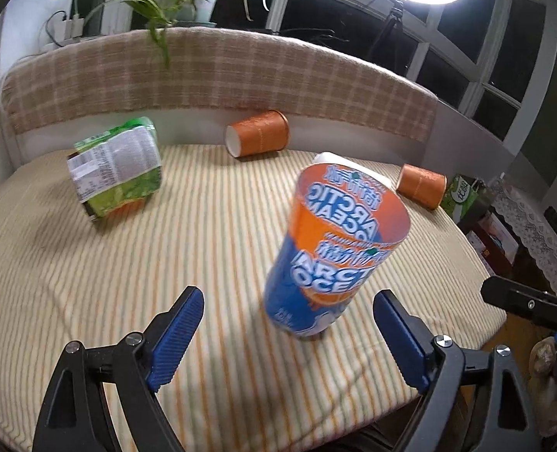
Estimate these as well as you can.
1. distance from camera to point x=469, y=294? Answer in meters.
0.252
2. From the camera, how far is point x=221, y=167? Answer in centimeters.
32.7
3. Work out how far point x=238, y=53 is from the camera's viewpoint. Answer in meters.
0.282
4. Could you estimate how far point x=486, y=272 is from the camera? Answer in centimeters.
29.3
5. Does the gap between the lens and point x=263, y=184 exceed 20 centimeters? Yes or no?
yes
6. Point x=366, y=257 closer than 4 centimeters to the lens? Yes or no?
no
